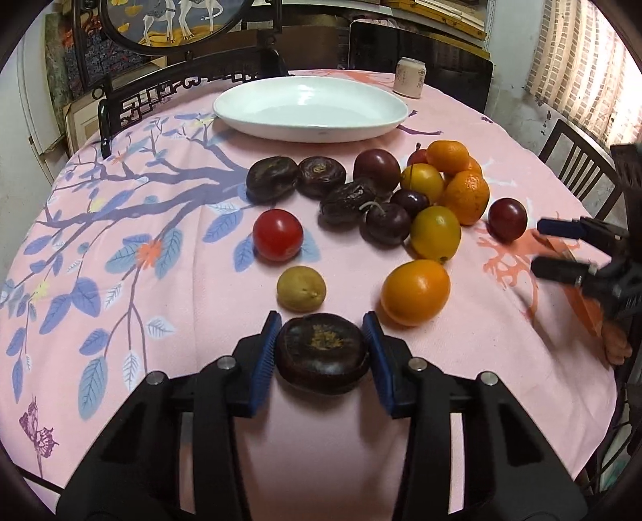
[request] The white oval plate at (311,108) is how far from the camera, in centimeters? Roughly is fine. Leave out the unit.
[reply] 31
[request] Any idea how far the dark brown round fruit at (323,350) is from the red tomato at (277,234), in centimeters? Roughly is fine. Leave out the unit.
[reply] 7
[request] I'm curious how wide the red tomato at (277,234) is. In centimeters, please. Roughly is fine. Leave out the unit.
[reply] 3
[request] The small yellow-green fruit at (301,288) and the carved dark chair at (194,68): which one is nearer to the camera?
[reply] small yellow-green fruit
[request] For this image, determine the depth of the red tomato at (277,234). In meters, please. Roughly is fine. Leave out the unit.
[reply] 0.14
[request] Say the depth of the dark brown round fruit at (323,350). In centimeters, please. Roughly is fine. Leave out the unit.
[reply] 9
